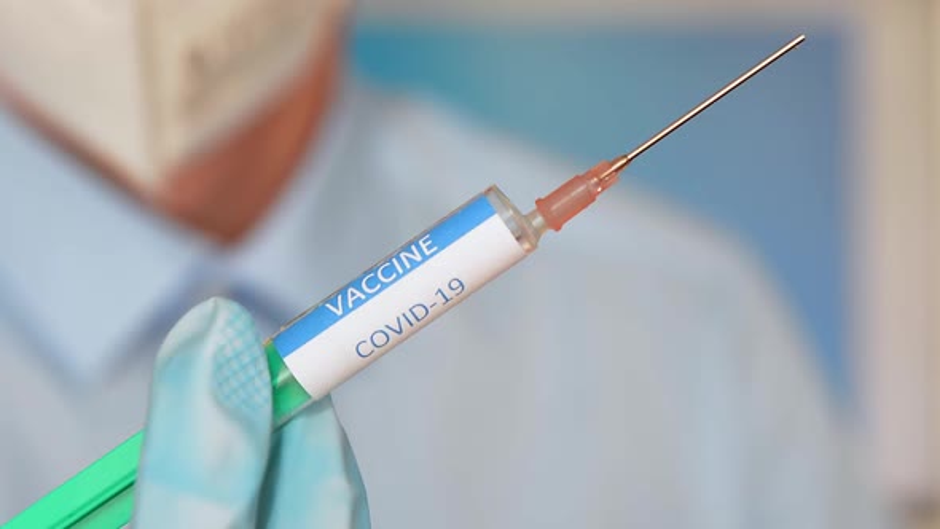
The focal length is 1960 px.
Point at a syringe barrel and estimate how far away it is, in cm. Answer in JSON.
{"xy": [397, 298], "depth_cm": 34.5}
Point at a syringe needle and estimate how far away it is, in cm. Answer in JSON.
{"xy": [611, 169], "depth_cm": 36.3}
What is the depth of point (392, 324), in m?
0.346
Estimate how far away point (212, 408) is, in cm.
34.4
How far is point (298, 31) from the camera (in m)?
0.532
